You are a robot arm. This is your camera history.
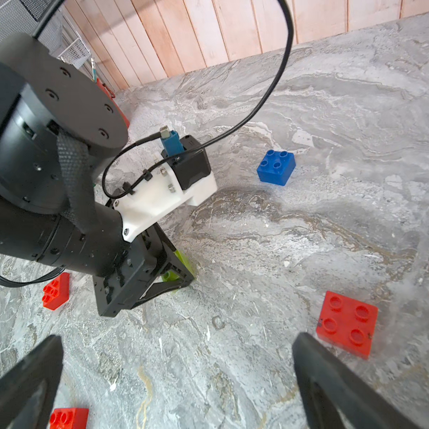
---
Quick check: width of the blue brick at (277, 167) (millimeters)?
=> In reality, the blue brick at (277, 167) is 37 millimeters wide.
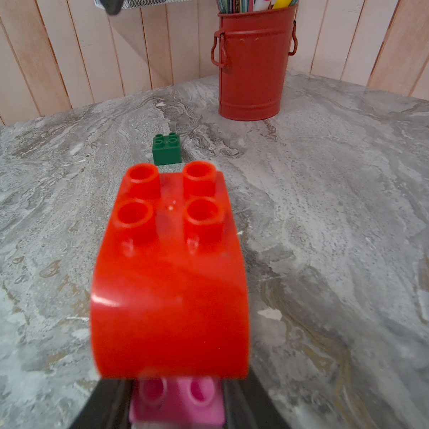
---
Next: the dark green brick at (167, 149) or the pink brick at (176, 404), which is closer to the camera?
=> Comparing how far the dark green brick at (167, 149) and the pink brick at (176, 404) are from the camera, the nearer is the pink brick.
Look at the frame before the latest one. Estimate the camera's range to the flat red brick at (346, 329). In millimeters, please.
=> The distance between the lens and the flat red brick at (346, 329) is 173 millimeters.
